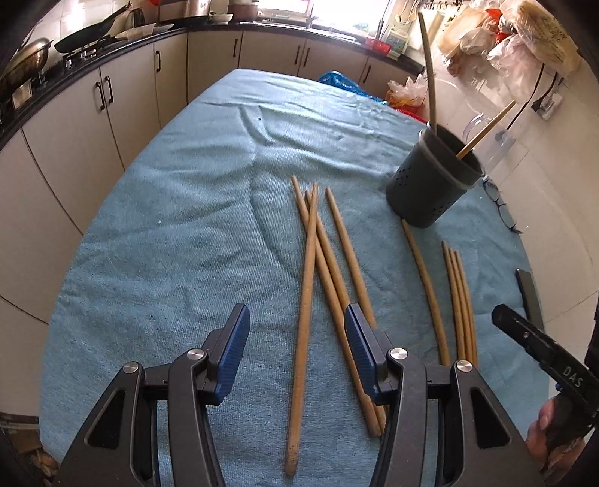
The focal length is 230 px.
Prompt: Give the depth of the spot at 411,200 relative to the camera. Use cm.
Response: 22.2

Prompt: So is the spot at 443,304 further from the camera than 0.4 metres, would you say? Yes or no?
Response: No

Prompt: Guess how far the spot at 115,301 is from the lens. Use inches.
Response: 5.0

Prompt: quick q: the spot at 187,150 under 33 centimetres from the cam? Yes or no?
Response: Yes

